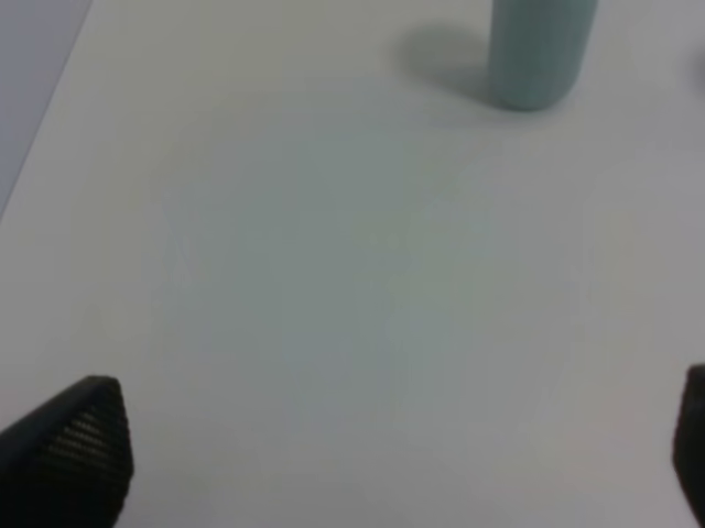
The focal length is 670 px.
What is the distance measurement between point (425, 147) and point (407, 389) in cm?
18.2

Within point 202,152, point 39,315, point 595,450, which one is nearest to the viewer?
point 595,450

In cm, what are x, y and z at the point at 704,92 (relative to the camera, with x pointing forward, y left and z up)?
(46.3, -24.2, 11.4)

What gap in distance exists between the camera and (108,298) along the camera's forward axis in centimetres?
39.8

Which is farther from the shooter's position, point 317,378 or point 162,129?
point 162,129

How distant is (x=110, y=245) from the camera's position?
424 mm

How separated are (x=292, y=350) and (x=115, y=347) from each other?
0.329 ft

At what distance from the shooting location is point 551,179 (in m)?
0.426

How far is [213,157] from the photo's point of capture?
468 millimetres

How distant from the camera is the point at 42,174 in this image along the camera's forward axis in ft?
1.549

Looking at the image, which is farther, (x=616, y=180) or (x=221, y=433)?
(x=616, y=180)

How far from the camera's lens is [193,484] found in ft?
1.058

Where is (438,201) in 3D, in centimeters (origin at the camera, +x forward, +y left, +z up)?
(42.2, -5.5, 3.6)

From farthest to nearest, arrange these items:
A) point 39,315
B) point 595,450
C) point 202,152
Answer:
1. point 202,152
2. point 39,315
3. point 595,450

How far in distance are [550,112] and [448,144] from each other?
75 millimetres

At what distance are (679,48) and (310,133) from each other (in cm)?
27.8

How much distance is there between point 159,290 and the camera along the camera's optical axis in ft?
1.306

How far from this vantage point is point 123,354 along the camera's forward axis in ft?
1.221

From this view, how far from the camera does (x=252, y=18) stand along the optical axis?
0.572 meters

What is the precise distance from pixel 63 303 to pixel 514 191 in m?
0.282

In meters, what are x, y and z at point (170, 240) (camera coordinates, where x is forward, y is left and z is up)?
(0.423, 0.114, 0.012)

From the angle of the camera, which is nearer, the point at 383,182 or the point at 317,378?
the point at 317,378

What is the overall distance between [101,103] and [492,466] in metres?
0.391
